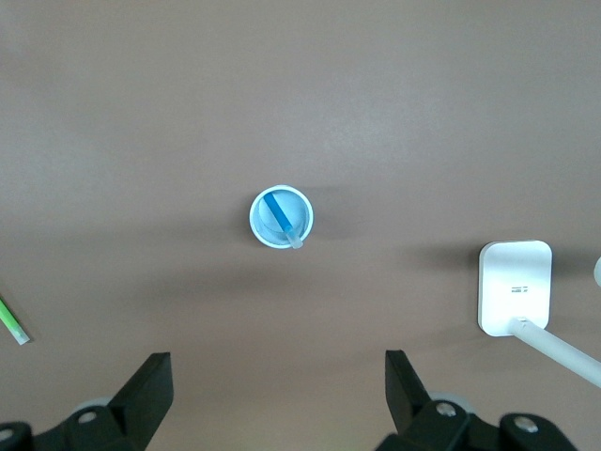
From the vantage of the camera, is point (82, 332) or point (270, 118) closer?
point (270, 118)

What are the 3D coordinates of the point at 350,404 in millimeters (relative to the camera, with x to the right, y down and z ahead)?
(88, 327, 667)

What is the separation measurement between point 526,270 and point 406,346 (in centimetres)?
24.5

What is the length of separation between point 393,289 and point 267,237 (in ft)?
0.820

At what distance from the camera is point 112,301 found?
627 millimetres

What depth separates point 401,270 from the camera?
24.77 inches

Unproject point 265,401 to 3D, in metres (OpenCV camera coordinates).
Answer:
(-0.069, 0.320, 0.663)

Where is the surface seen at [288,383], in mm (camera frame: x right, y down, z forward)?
(-25, 285, 658)

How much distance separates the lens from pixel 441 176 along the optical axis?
23.86 inches

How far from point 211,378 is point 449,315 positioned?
0.441 m

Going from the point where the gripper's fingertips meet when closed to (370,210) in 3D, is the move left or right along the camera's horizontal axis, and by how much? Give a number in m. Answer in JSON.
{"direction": "right", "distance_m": 0.125}

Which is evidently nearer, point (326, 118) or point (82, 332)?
point (326, 118)

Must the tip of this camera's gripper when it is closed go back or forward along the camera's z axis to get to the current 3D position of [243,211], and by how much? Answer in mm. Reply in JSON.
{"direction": "forward", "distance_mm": 445}

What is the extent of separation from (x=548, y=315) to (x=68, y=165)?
858mm

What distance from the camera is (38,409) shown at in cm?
65.5

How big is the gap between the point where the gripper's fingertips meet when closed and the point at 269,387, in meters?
0.549

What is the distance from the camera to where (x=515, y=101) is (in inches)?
23.21

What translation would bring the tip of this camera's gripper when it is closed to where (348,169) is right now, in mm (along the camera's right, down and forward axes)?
(87, -155, 438)

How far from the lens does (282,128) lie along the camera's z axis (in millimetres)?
589

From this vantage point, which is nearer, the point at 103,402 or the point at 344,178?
the point at 344,178

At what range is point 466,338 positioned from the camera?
0.651m

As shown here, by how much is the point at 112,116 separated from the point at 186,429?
1.863 ft

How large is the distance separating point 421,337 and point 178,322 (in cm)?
43.1

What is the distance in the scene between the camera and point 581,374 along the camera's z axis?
18.65 inches

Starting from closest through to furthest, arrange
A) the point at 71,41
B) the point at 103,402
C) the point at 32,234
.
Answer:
the point at 71,41, the point at 32,234, the point at 103,402

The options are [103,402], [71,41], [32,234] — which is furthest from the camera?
[103,402]

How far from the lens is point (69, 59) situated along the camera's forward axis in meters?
0.567
